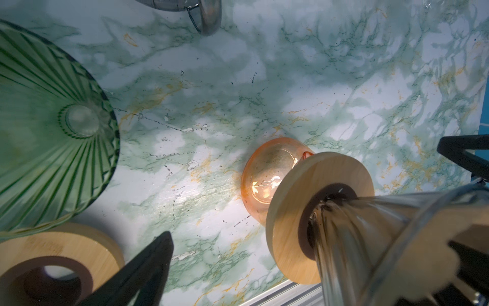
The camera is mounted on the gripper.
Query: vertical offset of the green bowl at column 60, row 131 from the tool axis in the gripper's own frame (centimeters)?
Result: 3.2 cm up
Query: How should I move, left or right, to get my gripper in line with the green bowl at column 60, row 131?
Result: left
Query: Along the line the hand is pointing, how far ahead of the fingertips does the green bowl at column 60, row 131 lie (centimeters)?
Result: 6.8 cm
